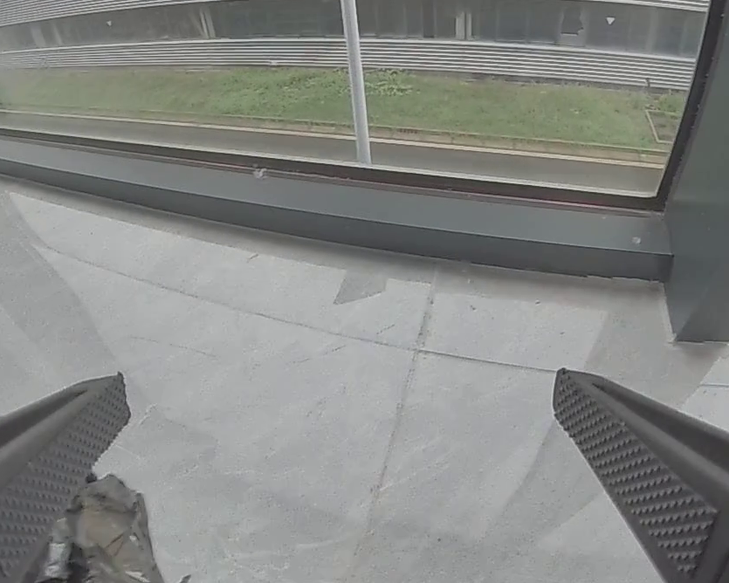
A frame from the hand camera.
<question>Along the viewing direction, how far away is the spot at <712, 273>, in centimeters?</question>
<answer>35.3 centimeters</answer>
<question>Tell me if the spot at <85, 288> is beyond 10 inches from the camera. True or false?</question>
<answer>True</answer>
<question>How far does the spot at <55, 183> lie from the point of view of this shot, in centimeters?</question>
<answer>65.8 centimeters</answer>
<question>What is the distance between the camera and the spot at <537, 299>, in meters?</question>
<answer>0.474 meters</answer>
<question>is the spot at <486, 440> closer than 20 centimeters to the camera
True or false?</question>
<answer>False</answer>
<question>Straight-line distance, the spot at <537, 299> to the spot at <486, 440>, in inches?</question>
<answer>6.3 inches</answer>
